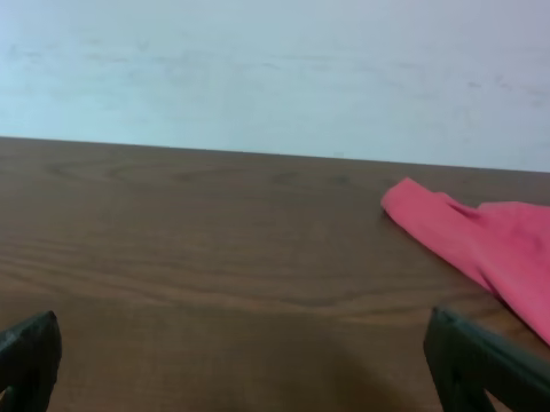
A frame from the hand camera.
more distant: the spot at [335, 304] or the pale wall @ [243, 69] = The pale wall @ [243, 69]
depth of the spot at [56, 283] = 32.6 centimeters
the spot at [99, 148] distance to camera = 58.6 centimeters
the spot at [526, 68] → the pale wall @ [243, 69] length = 39.9 centimeters
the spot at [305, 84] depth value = 55.9 centimeters
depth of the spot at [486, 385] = 7.6 centimeters
